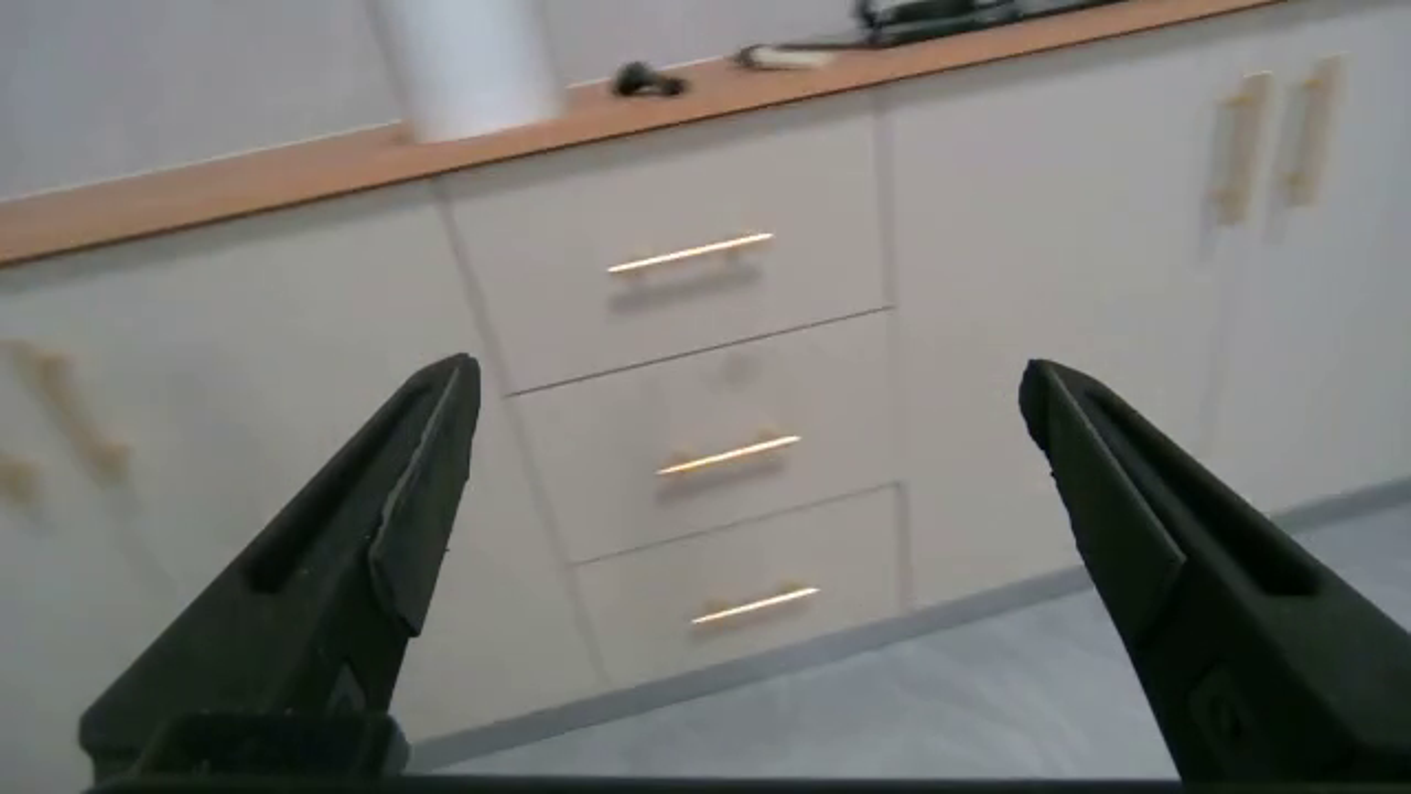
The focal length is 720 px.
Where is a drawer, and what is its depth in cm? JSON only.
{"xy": [580, 210], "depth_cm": 63.3}
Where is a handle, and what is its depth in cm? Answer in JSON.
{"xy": [746, 241], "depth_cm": 67.4}
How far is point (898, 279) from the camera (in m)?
0.731
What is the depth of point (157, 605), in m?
0.743
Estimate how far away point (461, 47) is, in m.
0.585
